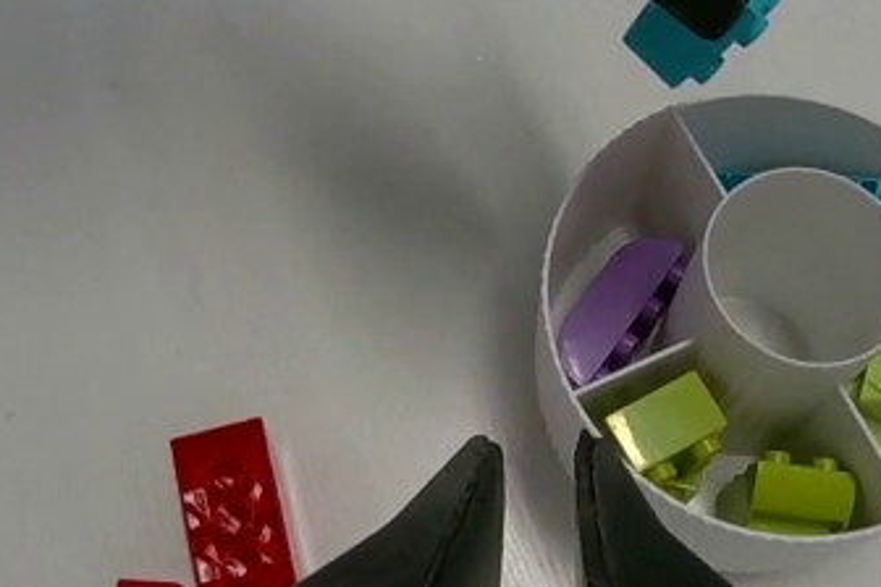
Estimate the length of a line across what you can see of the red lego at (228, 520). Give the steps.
Actual size ~ 3.2 cm
Edges: (186, 530), (281, 509)
Apparent size = sqrt((281 - 186)**2 + (530 - 509)**2) = 97 px
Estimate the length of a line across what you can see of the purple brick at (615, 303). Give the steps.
Actual size ~ 2.6 cm
Edges: (591, 286), (650, 330)
Apparent size = sqrt((650 - 591)**2 + (330 - 286)**2) = 74 px
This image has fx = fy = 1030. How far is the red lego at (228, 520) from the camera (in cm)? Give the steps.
Depth = focal length * actual size / apparent size = 1030 * 3.2 / 97 = 34.0 cm
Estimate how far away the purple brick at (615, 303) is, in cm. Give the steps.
Depth = focal length * actual size / apparent size = 1030 * 2.6 / 74 = 36.2 cm
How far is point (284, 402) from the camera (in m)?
0.384
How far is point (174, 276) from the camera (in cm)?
39.8
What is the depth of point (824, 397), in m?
0.303
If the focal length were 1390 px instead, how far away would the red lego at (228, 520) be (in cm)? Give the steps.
Depth = focal length * actual size / apparent size = 1390 * 3.2 / 97 = 45.9 cm
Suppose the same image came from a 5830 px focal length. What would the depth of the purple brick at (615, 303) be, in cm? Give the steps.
Depth = focal length * actual size / apparent size = 5830 * 2.6 / 74 = 204.8 cm
